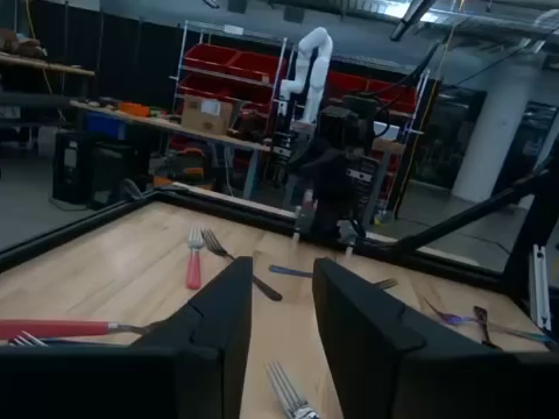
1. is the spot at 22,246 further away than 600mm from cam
no
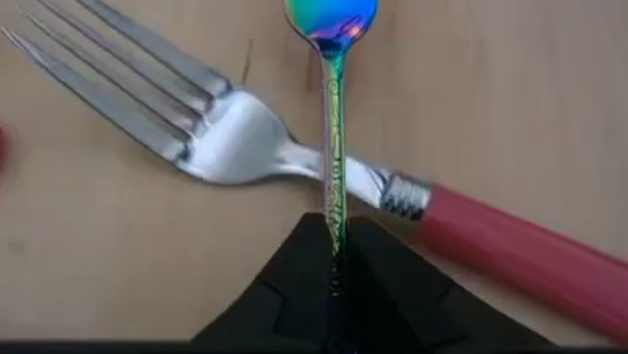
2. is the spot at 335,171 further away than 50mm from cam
yes
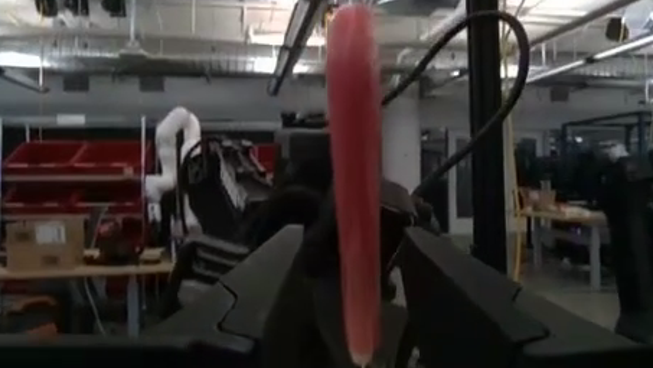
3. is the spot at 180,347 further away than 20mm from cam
yes
